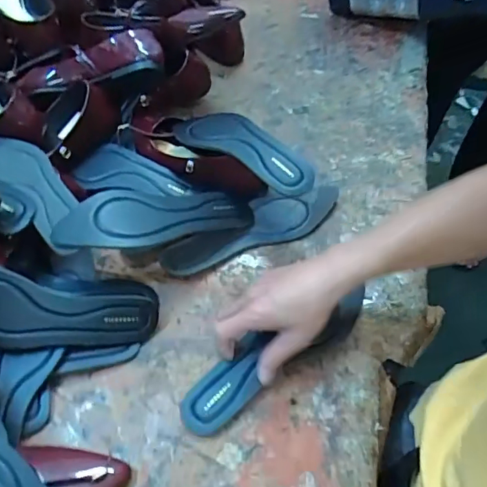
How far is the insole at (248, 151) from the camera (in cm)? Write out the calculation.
Opposite edges: (182, 121), (312, 189)
Real span ≈ 19.5 cm
Span in pixels = sqrt((312 - 182)^2 + (189 - 121)^2) = 147 px
Focal length ≈ 480 px
Depth = focal length * real span / span in pixels = 480 * 19.5 / 147 = 63.7 cm
